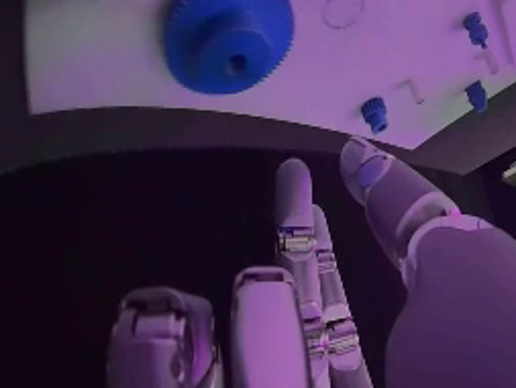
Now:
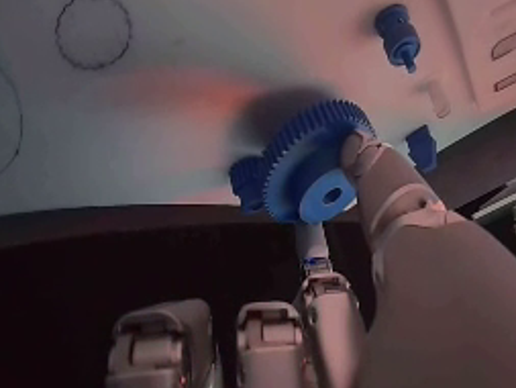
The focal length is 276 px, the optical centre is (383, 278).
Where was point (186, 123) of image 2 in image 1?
[357, 68]
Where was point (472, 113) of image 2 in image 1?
[511, 71]
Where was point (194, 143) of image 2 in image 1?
[354, 82]
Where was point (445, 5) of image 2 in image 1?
[500, 12]
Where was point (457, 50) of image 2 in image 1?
[504, 33]
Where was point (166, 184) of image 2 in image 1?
[325, 108]
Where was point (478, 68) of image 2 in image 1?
[515, 44]
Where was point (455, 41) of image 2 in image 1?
[503, 29]
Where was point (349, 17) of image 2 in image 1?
[452, 18]
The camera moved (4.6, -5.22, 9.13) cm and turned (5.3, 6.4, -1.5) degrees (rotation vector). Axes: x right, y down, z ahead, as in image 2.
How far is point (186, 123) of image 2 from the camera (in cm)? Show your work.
Same point in image 1: (357, 68)
Lens distortion: too large to triangulate
Depth by eye ≈ 9.0 cm
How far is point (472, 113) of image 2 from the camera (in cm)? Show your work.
Same point in image 1: (511, 71)
Lens distortion: too large to triangulate
Depth by eye ≈ 19.7 cm
